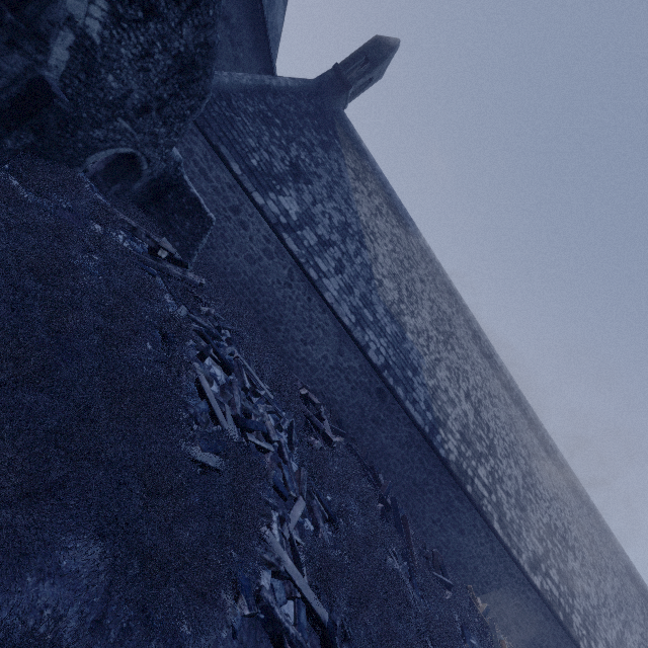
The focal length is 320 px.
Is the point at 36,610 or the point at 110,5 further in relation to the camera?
the point at 110,5

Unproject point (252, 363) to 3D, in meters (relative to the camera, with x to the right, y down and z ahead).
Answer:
(-1.91, 1.07, 8.66)

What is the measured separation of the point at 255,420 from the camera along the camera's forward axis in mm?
6590

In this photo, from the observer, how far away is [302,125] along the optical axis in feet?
45.0

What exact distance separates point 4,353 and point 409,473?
13087mm

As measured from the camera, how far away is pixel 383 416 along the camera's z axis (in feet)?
40.6

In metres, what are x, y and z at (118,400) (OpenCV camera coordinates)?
(-2.18, 0.81, 3.44)

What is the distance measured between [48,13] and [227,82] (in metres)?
8.89

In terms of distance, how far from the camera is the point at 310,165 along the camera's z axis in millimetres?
13164

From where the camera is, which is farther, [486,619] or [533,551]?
[533,551]

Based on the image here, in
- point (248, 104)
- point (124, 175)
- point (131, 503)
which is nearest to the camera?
point (131, 503)

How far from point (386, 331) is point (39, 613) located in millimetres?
11685

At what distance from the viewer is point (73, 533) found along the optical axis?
2557 mm

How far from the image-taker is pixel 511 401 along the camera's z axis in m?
18.9

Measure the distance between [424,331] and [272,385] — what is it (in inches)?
333

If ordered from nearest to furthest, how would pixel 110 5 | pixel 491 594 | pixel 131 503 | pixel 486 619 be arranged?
pixel 131 503
pixel 110 5
pixel 486 619
pixel 491 594

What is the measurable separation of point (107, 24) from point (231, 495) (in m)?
6.51

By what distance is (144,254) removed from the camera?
23.4 feet

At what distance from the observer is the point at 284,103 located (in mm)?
13367

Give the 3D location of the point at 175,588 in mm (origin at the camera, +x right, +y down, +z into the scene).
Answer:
(-1288, 2298, 2812)

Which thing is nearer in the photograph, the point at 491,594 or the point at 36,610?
the point at 36,610

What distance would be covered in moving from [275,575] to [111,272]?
502cm

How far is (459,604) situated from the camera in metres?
10.8
